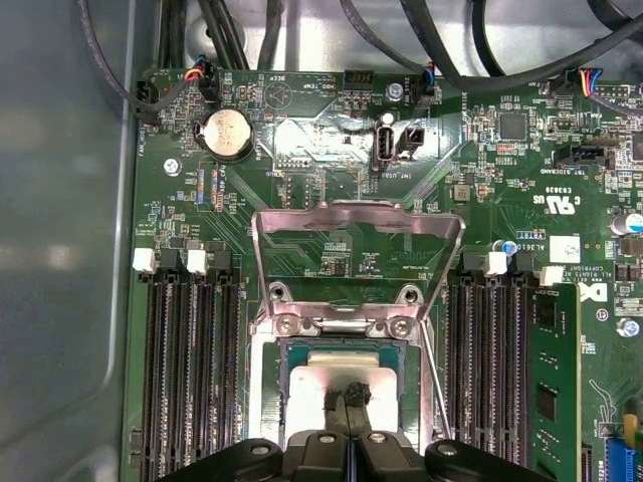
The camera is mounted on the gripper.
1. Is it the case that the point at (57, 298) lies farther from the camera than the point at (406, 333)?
No.
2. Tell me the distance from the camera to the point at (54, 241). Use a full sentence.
The distance between the lens and the point at (54, 241) is 12.5cm.
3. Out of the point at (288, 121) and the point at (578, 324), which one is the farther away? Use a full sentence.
Of the point at (288, 121) and the point at (578, 324), the one with the larger depth is the point at (288, 121).
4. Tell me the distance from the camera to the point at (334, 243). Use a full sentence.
The point at (334, 243) is at a depth of 17.1cm.
